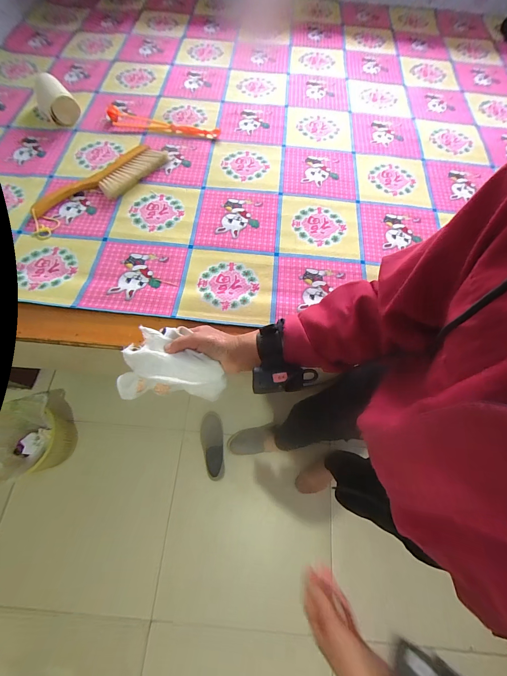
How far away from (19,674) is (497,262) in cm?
142.1

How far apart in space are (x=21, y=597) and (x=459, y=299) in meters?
1.37

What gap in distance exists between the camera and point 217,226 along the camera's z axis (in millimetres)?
771

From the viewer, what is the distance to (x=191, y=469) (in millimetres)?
1141

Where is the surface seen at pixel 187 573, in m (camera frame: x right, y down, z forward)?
(-0.222, 0.799, 0.977)

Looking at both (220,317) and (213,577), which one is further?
(213,577)

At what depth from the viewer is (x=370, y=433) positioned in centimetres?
26.2

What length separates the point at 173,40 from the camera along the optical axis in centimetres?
100.5

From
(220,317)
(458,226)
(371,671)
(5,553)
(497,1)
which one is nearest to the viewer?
(458,226)

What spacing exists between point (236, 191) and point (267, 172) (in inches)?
4.76

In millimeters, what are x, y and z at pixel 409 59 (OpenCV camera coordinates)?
(557, -996, 1031)

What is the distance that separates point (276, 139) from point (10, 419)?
4.051 ft

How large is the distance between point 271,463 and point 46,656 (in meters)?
0.85

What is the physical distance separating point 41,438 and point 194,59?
1.41m

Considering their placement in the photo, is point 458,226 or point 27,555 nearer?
point 458,226

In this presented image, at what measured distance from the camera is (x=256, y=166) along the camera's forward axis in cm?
86.2

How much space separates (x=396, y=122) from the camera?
92.7 cm

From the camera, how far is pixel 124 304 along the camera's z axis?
25.39 inches

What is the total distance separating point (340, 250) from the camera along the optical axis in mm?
750

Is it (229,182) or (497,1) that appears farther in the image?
(497,1)

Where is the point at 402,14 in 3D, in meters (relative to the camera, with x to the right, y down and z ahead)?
(0.549, -1.188, 1.060)

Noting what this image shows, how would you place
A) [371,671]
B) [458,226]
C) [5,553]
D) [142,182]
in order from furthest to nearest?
[5,553] → [142,182] → [371,671] → [458,226]

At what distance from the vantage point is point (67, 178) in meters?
0.80
